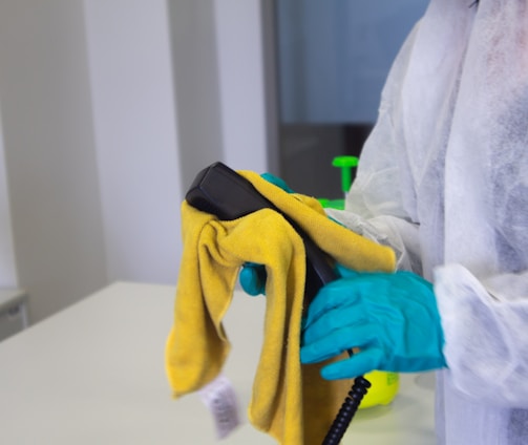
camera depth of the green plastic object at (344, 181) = 5.1 feet.
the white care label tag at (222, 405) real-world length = 0.2 feet.
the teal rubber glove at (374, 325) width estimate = 0.3 feet.
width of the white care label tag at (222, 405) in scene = 0.1 feet.
